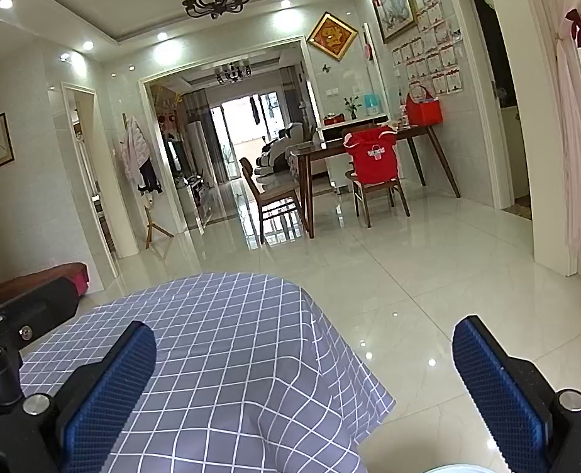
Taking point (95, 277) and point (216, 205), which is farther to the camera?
point (216, 205)

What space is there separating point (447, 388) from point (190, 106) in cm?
494.5

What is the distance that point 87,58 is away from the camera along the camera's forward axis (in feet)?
12.553

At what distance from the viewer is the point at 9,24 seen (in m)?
2.253

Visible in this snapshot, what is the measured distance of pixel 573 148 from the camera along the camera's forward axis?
4.200ft

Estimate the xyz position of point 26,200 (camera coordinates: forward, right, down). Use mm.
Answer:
(3045, -2505, -298)

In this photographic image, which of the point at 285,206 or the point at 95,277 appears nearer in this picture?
the point at 95,277

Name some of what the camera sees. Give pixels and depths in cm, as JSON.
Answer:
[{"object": "grey checked tablecloth", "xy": [233, 368], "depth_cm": 51.9}, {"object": "tied-back pink curtain", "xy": [574, 77], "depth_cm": 117.3}]

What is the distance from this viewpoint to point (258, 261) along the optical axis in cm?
312.5

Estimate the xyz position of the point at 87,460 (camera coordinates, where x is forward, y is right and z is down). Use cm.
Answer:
(7.1, -4.8, 5.3)

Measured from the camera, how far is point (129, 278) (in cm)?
354.5

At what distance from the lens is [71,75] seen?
11.191ft

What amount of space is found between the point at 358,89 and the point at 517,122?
2.481m

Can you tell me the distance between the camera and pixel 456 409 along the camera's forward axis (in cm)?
108.8

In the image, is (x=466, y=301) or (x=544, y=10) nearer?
(x=544, y=10)

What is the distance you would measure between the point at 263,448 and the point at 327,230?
3060 millimetres

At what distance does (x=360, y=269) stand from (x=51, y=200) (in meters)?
2.792

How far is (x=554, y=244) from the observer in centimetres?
158.3
